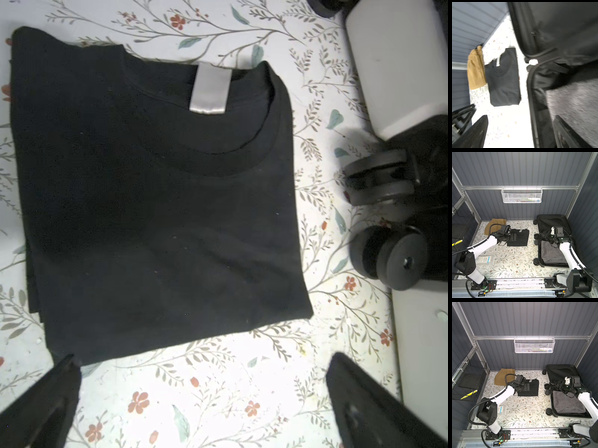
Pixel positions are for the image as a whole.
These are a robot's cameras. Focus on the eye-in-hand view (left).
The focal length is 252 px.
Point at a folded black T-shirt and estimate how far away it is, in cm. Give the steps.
Location: (154, 213)
Edges: (144, 59), (175, 345)
Size in pixels = √((175 - 144)² + (345 - 59)²) = 288 px
True size ≈ 22.7 cm
Depth = focal length · true size / size in pixels = 252 · 22.7 / 288 = 19.9 cm
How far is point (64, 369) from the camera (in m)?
0.085
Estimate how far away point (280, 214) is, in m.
0.250
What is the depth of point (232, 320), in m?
0.213
